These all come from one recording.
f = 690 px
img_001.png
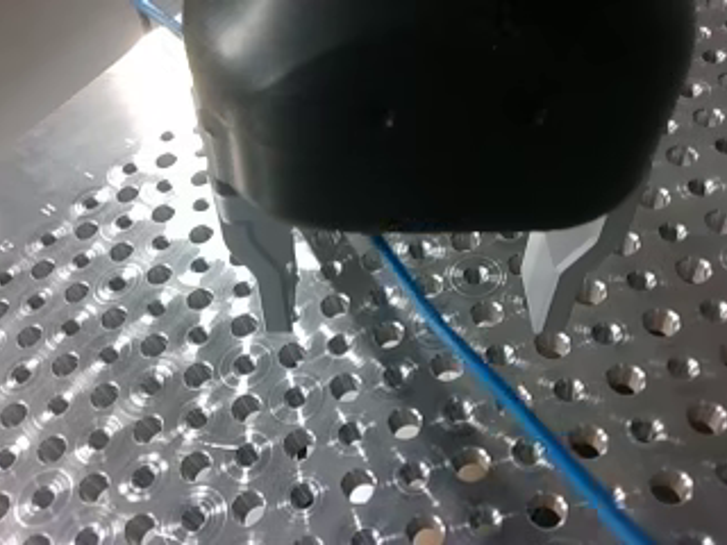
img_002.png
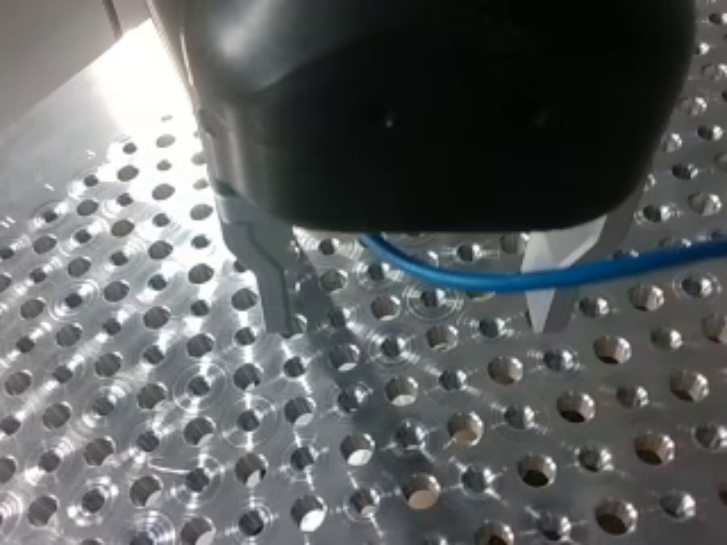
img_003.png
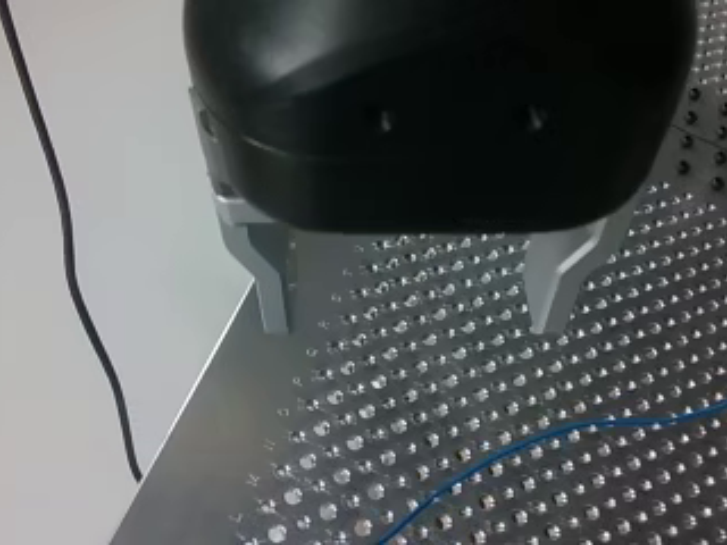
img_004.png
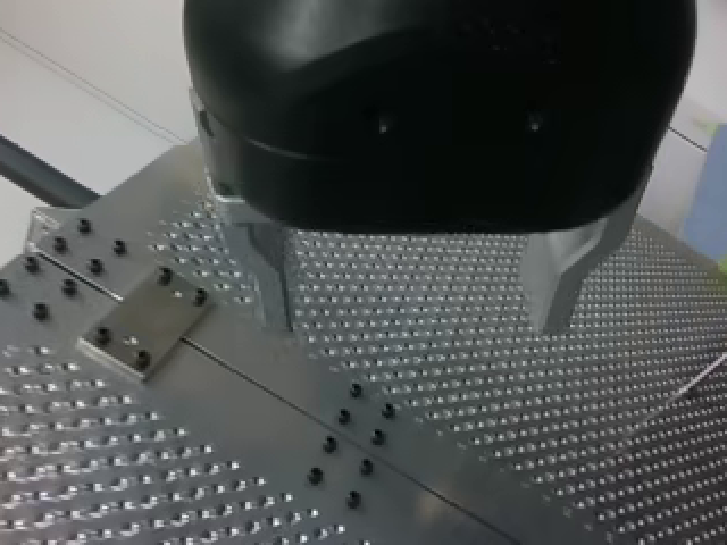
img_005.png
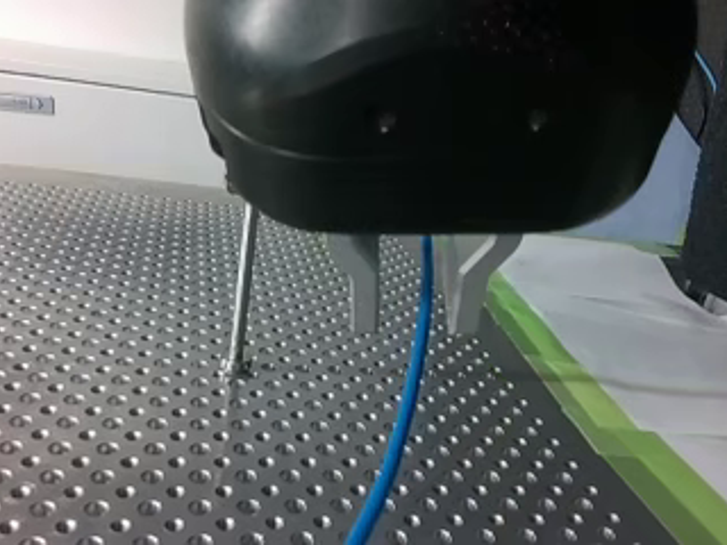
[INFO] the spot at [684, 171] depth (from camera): 1058 mm
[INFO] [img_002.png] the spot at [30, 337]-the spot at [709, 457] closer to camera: The spot at [709, 457]
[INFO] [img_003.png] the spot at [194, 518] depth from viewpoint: 342 mm
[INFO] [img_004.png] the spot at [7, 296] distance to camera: 452 mm
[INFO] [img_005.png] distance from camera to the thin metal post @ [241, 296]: 378 mm
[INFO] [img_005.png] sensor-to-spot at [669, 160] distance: 1075 mm
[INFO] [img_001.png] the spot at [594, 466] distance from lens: 162 mm
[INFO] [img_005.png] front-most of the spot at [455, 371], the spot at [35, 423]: The spot at [35, 423]
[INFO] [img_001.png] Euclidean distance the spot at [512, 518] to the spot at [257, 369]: 81 mm
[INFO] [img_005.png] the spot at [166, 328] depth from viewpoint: 427 mm
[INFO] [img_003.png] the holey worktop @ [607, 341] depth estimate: 453 mm
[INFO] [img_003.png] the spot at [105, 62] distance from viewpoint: 1041 mm
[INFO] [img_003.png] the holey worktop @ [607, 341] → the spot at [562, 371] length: 43 mm
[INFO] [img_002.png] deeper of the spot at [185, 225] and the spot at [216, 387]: The spot at [185, 225]
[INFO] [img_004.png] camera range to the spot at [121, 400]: 436 mm
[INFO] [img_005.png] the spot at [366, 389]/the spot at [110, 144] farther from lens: The spot at [110, 144]
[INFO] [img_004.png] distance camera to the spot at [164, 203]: 592 mm
